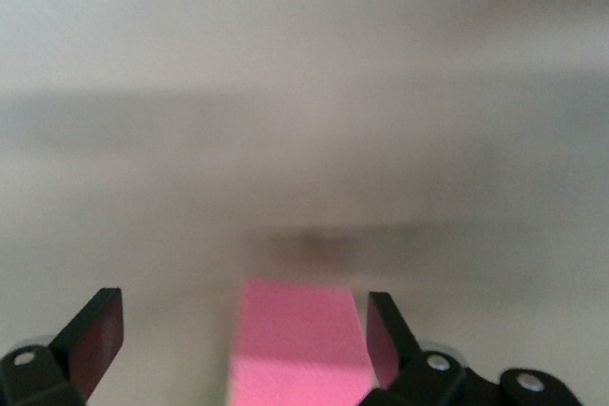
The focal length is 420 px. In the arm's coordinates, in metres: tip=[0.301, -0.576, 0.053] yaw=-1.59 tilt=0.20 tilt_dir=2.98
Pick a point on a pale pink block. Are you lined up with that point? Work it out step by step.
Pale pink block: at (301, 357)
Where the gripper would land: (255, 237)
Offset right in the image ≈ 0.021 m
Offset up in the image ≈ -0.018 m
Image right, in the arm's axes = (cos(yaw), sin(yaw)) = (cos(-1.59), sin(-1.59)) = (-0.019, -1.000)
Image up, in the arm's axes = (-sin(yaw), cos(yaw)) = (1.000, -0.019)
Move = offset right * image right + offset up * image up = 0.021 * (-0.019, -1.000) + (-0.018) * (1.000, -0.019) = (-0.018, -0.021) m
Goal = tip + move = (0.301, -0.576) + (-0.018, -0.021) = (0.283, -0.597) m
Distance to move = sqrt((-0.018)^2 + (-0.021)^2) = 0.028 m
Lined up (within 0.02 m)? 0.028 >= 0.02, so no
